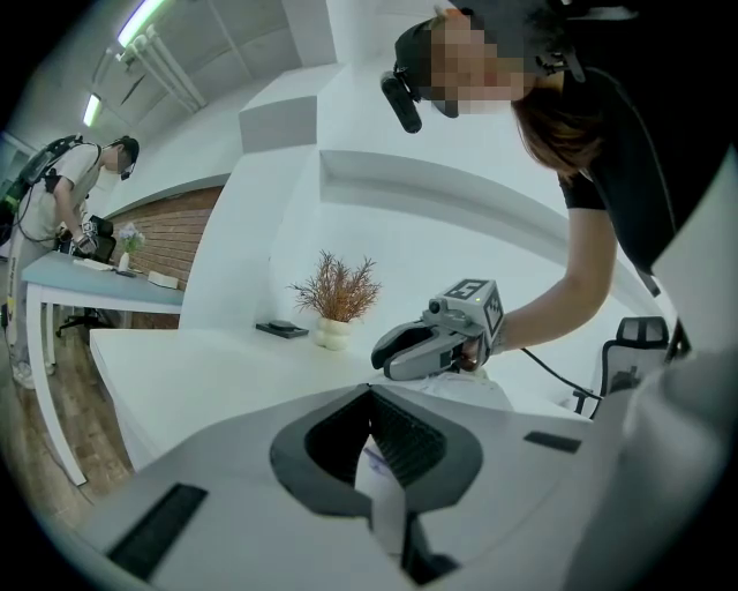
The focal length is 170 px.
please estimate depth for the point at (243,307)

47.1 centimetres

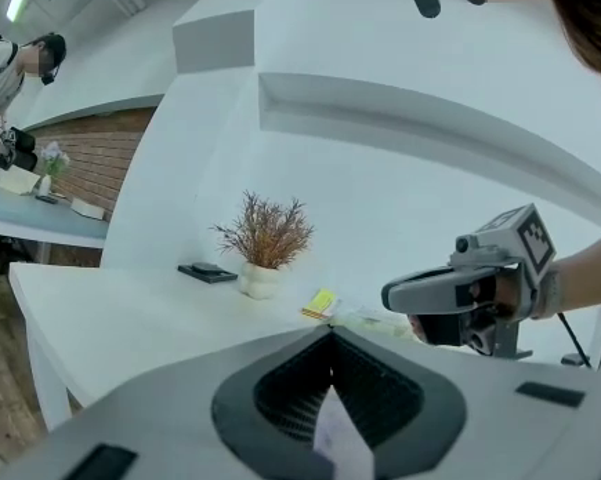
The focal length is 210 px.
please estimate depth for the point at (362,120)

68.0 centimetres

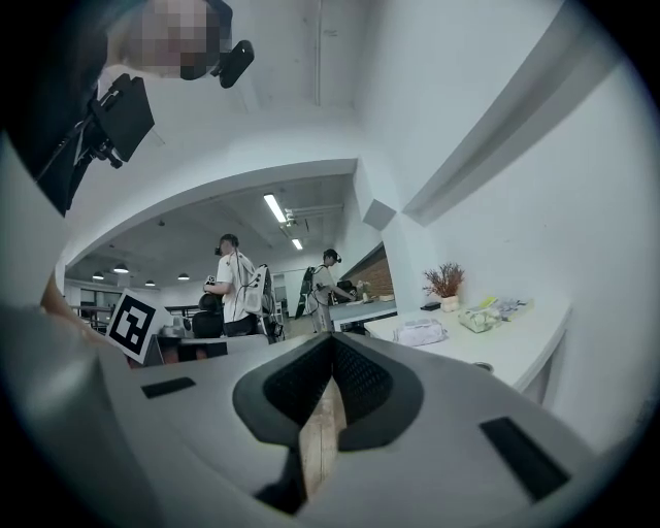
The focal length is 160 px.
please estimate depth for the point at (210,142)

132.9 centimetres

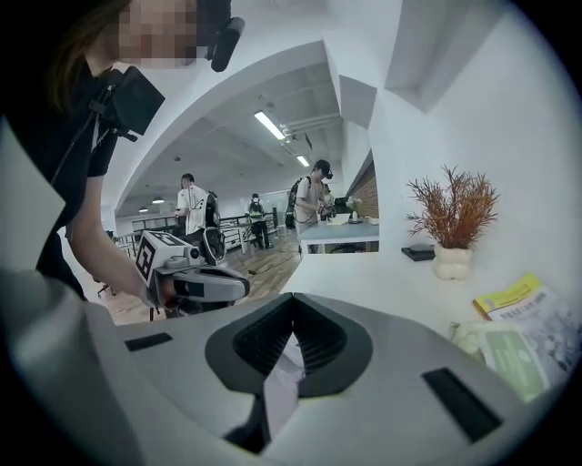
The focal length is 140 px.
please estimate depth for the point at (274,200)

470.5 centimetres

